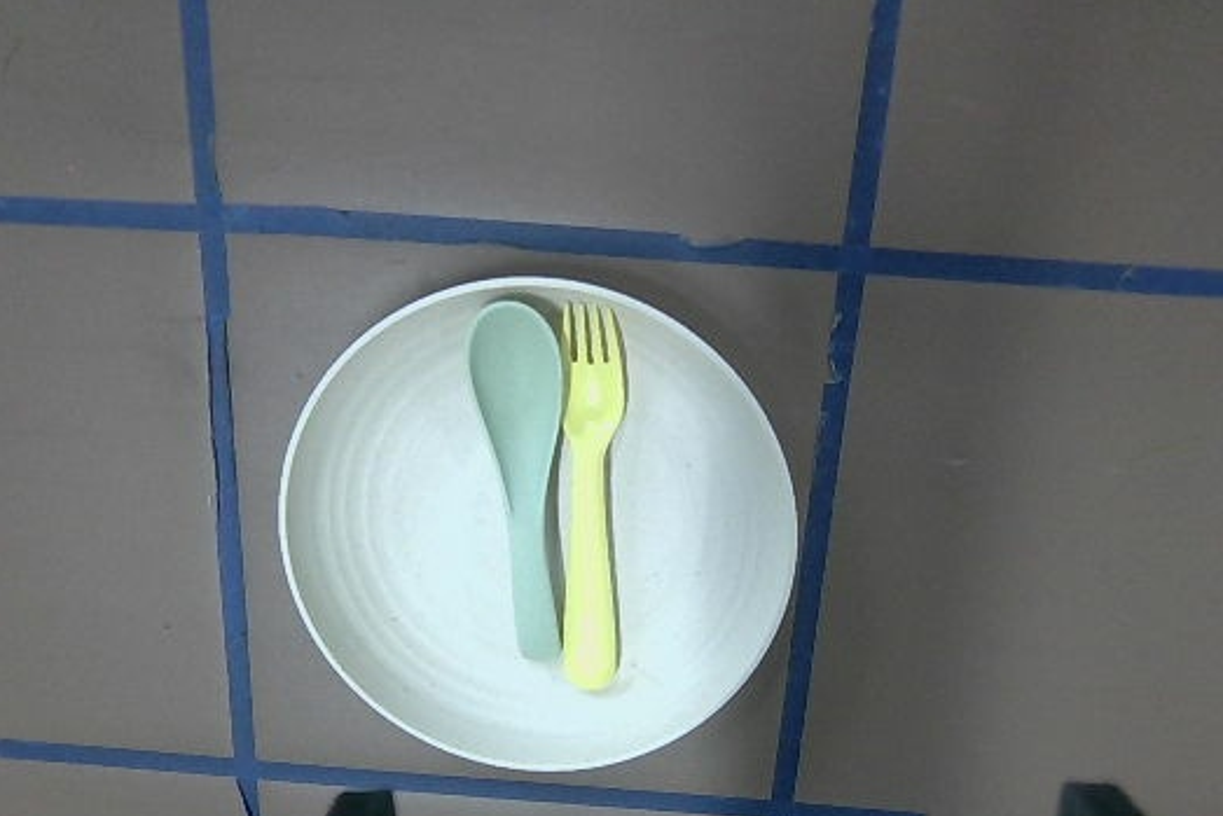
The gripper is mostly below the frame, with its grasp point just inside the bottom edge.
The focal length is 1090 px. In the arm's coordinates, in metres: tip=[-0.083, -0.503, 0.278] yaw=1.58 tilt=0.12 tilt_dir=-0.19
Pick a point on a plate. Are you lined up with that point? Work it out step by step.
Plate: pixel (389, 492)
Spot straight below the gripper: (707, 419)
Offset right in the picture ≈ -0.129 m
Offset up in the picture ≈ -0.030 m
Picture right, in the arm's axes = (cos(yaw), sin(yaw)) = (cos(1.58), sin(1.58)) = (-0.009, 1.000)
Picture up, in the arm's axes = (-sin(yaw), cos(yaw)) = (-1.000, -0.009)
Move = offset right × picture right + offset up × picture up = -0.129 × (-0.009, 1.000) + (-0.030) × (-1.000, -0.009) = (0.031, -0.129) m
Target = tip + move = (-0.083, -0.503) + (0.031, -0.129) = (-0.052, -0.632) m
Length of the move = √(0.031² + (-0.129)²) = 0.133 m
Lined up (within 0.02 m)? 0.133 ≥ 0.02, so no
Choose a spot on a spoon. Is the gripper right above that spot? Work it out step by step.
Spoon: pixel (515, 351)
Spot straight below the gripper: (707, 419)
Offset right in the picture ≈ -0.071 m
Offset up in the picture ≈ 0.029 m
Picture right, in the arm's axes = (cos(yaw), sin(yaw)) = (cos(1.58), sin(1.58)) = (-0.009, 1.000)
Picture up, in the arm's axes = (-sin(yaw), cos(yaw)) = (-1.000, -0.009)
Move = offset right × picture right + offset up × picture up = -0.071 × (-0.009, 1.000) + 0.029 × (-1.000, -0.009) = (-0.028, -0.071) m
Target = tip + move = (-0.083, -0.503) + (-0.028, -0.071) = (-0.111, -0.574) m
Length of the move = √((-0.028)² + (-0.071)²) = 0.076 m
Lined up (within 0.02 m)? 0.076 ≥ 0.02, so no
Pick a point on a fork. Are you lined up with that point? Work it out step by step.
Fork: pixel (592, 335)
Spot straight below the gripper: (707, 419)
Offset right in the picture ≈ -0.043 m
Offset up in the picture ≈ 0.034 m
Picture right, in the arm's axes = (cos(yaw), sin(yaw)) = (cos(1.58), sin(1.58)) = (-0.009, 1.000)
Picture up, in the arm's axes = (-sin(yaw), cos(yaw)) = (-1.000, -0.009)
Move = offset right × picture right + offset up × picture up = -0.043 × (-0.009, 1.000) + 0.034 × (-1.000, -0.009) = (-0.034, -0.043) m
Target = tip + move = (-0.083, -0.503) + (-0.034, -0.043) = (-0.117, -0.546) m
Length of the move = √((-0.034)² + (-0.043)²) = 0.055 m
Lined up (within 0.02 m)? 0.055 ≥ 0.02, so no
